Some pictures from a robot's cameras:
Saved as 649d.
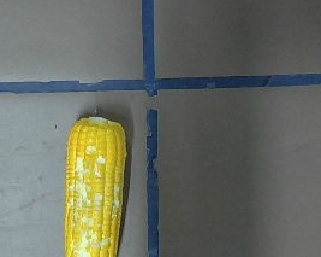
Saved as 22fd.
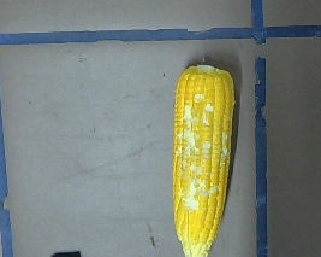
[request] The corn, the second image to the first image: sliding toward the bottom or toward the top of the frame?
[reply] Toward the bottom
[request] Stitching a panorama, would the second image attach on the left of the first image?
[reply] Yes
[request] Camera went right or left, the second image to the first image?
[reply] Right
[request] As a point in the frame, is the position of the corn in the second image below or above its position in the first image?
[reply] Above
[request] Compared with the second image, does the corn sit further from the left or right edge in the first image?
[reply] Right
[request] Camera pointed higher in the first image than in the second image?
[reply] Yes
